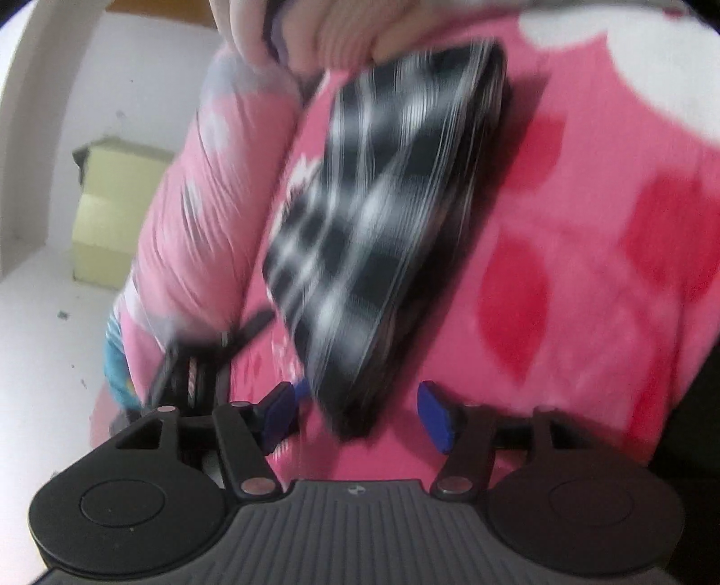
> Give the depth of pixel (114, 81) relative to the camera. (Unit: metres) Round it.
about 1.53 metres
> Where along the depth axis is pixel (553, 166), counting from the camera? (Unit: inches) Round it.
about 5 inches
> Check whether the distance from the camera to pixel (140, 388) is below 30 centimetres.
no
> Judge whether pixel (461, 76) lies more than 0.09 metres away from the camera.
yes
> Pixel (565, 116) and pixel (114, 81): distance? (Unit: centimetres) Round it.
about 280 centimetres
